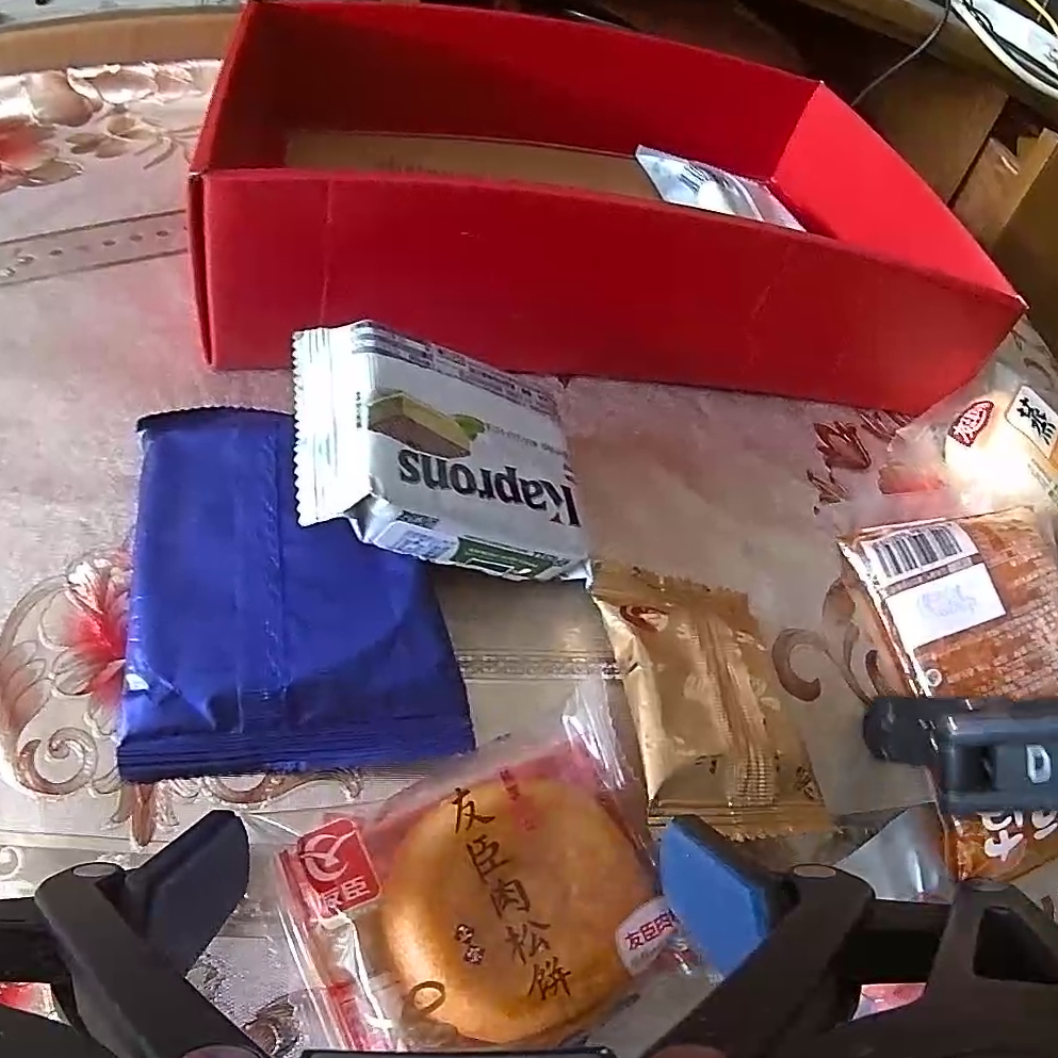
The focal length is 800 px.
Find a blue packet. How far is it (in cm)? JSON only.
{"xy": [281, 612], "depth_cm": 17.6}
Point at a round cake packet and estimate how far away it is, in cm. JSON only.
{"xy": [505, 921], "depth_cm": 14.1}
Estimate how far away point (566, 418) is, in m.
0.238
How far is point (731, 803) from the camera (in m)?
0.168
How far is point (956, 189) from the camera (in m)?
0.449
